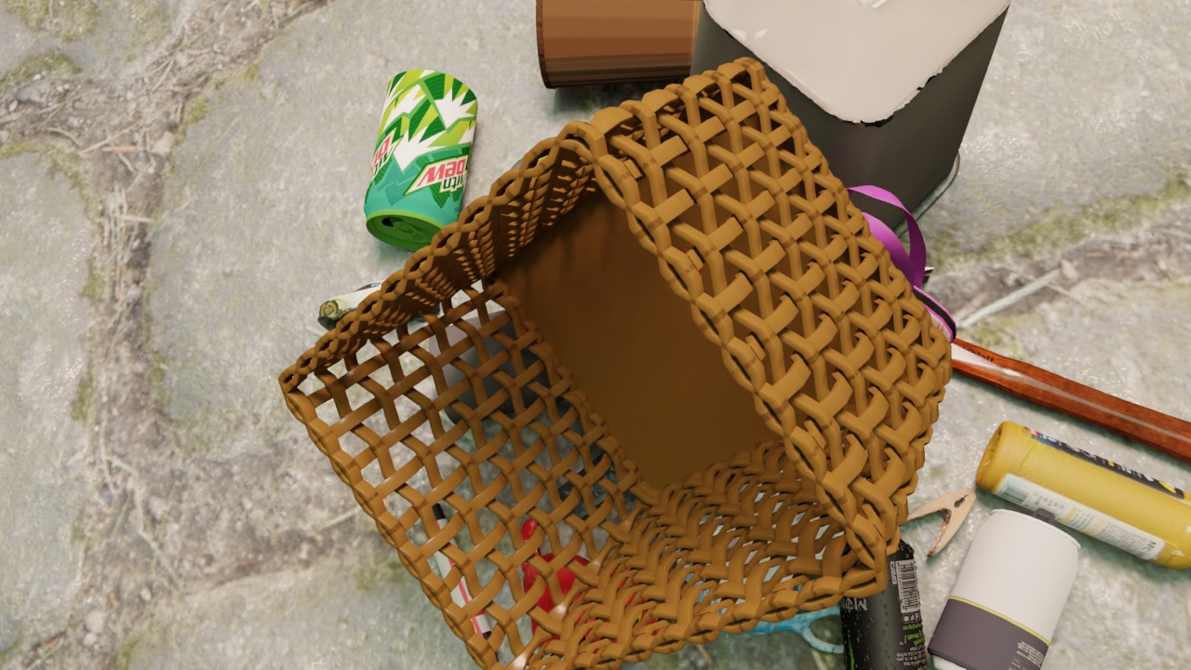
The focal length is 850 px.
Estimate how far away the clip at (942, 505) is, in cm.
61.7
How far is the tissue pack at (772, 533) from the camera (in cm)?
59.1
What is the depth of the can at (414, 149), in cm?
76.3
